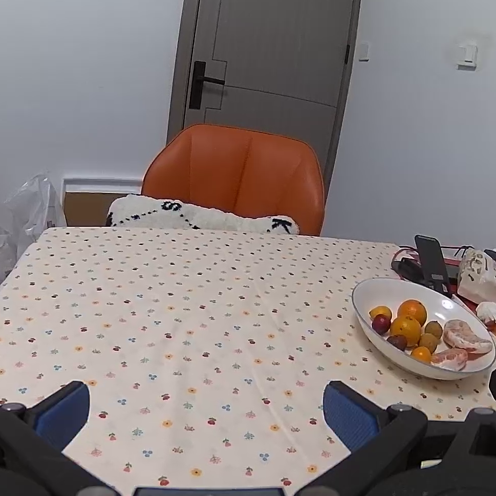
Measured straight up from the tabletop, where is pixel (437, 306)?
around 2.7 centimetres
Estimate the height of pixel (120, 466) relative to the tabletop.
around 0.0 centimetres
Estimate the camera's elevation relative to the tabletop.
around 24.2 centimetres
